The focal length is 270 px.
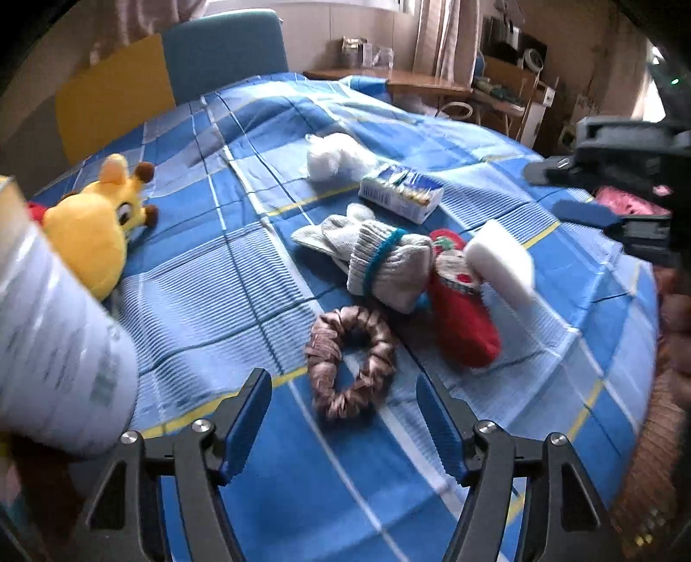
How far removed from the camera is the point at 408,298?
0.539 feet

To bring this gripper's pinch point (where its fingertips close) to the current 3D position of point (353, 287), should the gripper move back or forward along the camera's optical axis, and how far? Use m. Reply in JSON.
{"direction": "forward", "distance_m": 0.044}

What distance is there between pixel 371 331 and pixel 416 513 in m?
0.114

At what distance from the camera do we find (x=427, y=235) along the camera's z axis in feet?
0.758

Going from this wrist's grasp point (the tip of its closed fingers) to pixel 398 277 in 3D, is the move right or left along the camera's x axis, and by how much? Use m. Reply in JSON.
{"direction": "right", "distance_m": 0.034}

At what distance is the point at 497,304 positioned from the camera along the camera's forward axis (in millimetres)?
186

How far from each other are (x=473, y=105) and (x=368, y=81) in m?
0.981

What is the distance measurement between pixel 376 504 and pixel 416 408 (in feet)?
0.201

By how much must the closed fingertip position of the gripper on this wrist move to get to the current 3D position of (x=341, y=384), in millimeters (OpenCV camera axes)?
(0, 15, 23)

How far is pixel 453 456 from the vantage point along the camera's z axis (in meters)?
0.068

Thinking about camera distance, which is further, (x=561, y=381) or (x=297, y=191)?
(x=297, y=191)

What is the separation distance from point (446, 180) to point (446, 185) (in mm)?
12

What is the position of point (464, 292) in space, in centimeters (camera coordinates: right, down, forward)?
(7.5, -0.6, 15.2)

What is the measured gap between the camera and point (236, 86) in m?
0.455

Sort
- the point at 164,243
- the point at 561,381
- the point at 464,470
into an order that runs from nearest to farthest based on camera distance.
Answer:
the point at 464,470, the point at 561,381, the point at 164,243

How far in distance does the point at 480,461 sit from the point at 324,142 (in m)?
0.302

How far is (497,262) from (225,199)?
269 mm

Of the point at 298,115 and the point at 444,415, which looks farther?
the point at 298,115

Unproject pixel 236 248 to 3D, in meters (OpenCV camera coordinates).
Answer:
(-0.094, -0.047, 0.216)

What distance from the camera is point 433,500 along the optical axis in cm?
10.9

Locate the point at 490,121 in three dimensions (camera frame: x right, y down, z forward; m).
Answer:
(1.021, -1.247, 1.309)

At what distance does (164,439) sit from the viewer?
65mm

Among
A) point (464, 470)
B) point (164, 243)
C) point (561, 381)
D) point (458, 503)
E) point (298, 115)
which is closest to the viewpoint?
point (464, 470)

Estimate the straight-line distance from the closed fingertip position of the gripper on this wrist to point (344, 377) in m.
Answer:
0.028

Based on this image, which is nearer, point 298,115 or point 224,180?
point 224,180

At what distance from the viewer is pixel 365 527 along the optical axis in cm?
10.2

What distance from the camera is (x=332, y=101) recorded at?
1.194 feet
